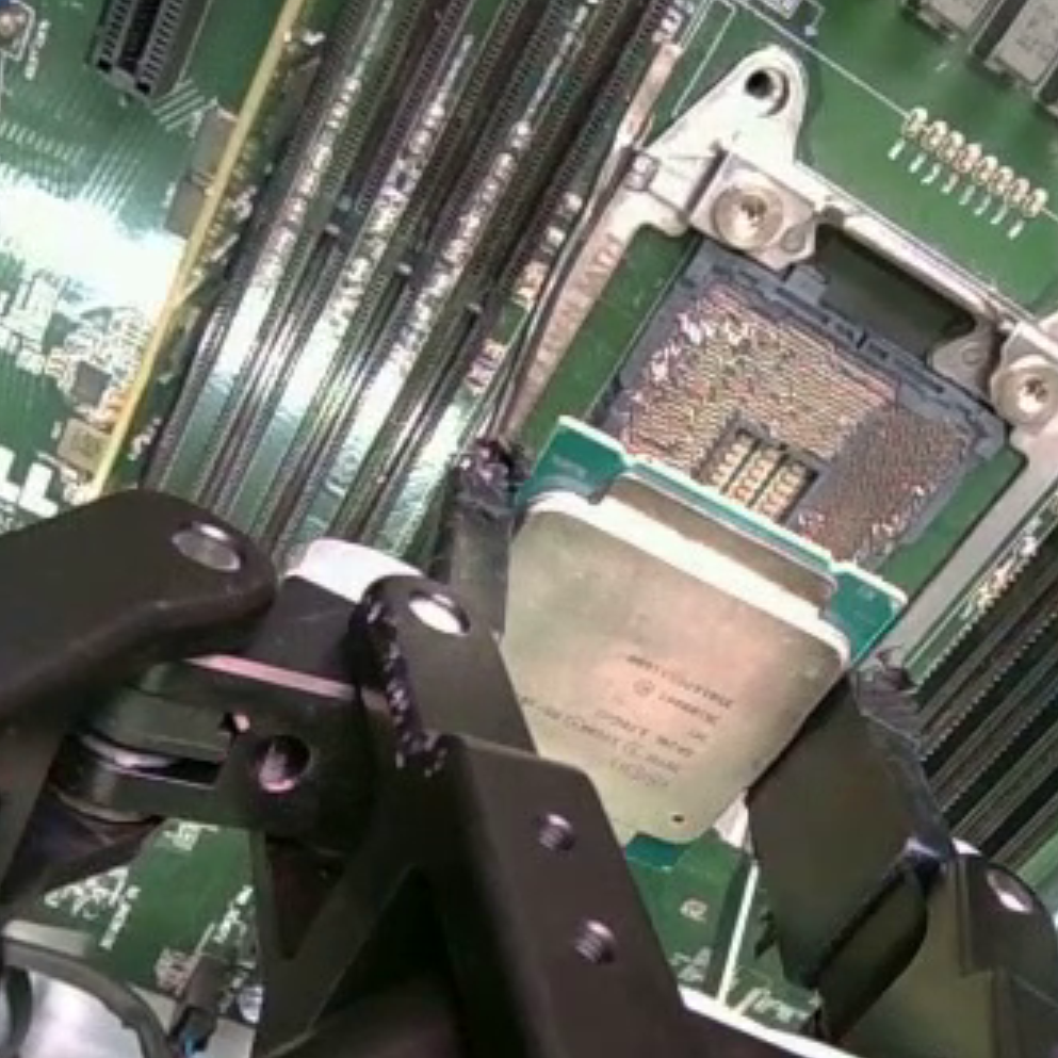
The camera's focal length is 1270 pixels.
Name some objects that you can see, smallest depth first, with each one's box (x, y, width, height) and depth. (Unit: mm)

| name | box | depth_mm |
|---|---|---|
| metal CPU socket | [505, 422, 396, 422] | 146 |
| metal CPU socket | [598, 253, 409, 313] | 173 |

